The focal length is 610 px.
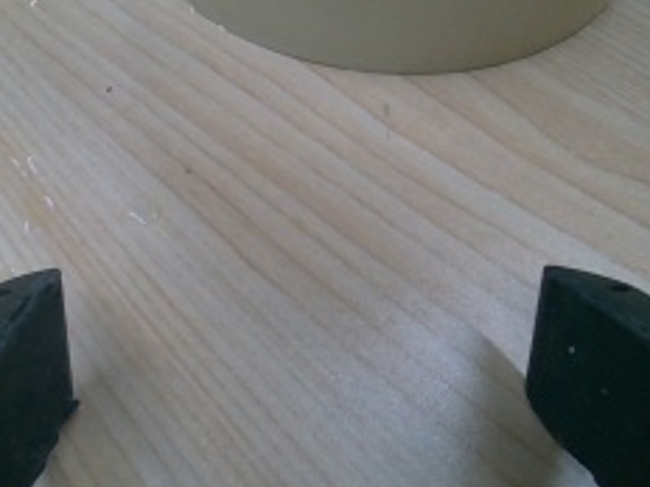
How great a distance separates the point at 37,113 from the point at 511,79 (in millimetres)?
106

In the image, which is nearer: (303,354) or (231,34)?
(303,354)

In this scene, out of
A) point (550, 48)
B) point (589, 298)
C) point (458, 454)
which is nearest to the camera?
point (589, 298)

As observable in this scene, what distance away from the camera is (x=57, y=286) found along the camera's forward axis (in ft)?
0.263

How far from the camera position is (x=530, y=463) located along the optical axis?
0.101 m

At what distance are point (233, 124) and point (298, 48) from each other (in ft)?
0.081

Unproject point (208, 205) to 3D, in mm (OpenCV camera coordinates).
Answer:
(-23, -8, 119)

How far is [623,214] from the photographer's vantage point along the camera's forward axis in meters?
0.128

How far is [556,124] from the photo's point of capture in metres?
0.139

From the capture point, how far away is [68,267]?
0.109 meters

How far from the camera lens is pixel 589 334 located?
0.079 meters

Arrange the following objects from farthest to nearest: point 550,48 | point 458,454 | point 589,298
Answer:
1. point 550,48
2. point 458,454
3. point 589,298

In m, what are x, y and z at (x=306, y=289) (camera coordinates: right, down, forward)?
(-0.004, 0.009, 0.112)

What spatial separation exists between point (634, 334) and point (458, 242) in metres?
0.051

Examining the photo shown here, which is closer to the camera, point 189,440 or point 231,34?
point 189,440

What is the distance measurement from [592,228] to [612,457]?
6.0 centimetres

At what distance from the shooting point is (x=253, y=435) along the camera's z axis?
9.8 cm

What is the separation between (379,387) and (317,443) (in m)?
0.014

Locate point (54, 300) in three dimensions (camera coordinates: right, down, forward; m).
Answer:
(-0.037, 0.008, 0.079)

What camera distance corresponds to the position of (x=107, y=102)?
0.427ft

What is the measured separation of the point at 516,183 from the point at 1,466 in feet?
0.349

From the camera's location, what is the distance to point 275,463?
9.6cm
